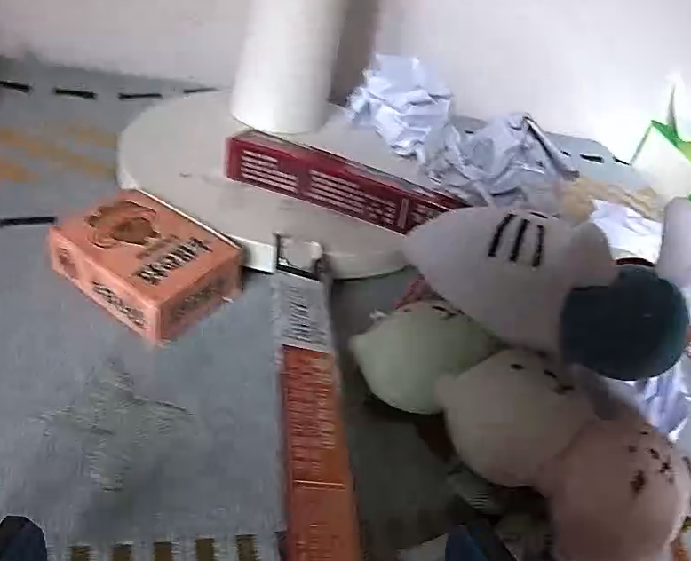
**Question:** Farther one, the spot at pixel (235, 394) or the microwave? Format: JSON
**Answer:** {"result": null}

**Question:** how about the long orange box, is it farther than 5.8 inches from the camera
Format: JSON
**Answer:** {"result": false}

